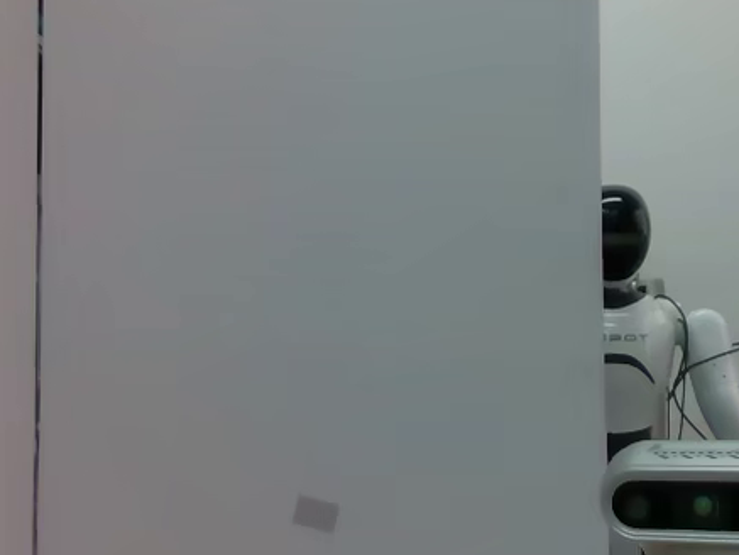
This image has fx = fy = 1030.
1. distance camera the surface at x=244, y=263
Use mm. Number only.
734
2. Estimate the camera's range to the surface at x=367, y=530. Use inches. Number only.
28.0
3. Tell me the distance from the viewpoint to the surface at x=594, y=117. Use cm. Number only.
72.4
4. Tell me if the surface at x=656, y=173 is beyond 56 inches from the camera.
Yes
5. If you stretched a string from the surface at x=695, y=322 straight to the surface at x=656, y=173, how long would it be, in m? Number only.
0.638
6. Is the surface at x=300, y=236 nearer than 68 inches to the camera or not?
Yes
